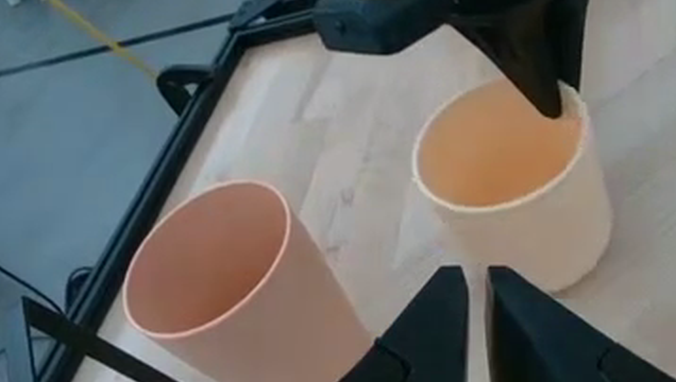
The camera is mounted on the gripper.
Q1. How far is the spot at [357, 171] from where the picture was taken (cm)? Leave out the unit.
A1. 52.1

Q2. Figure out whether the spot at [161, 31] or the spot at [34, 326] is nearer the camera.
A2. spot at [34, 326]

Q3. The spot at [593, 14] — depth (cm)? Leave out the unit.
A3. 52.9

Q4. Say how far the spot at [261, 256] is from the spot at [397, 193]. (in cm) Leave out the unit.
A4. 20.6

